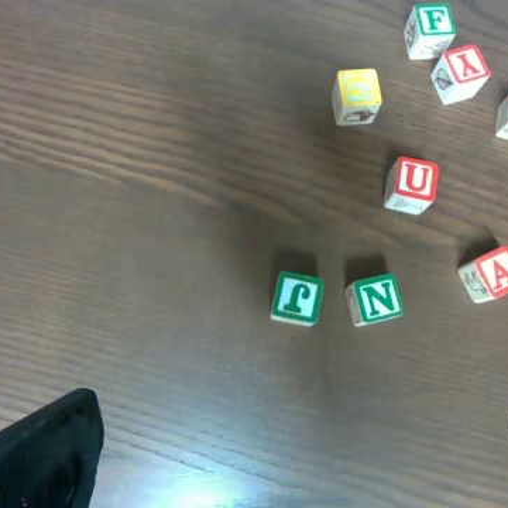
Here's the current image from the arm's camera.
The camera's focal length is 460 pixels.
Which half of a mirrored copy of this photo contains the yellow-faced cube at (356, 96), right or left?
left
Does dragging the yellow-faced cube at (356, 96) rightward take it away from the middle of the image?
yes
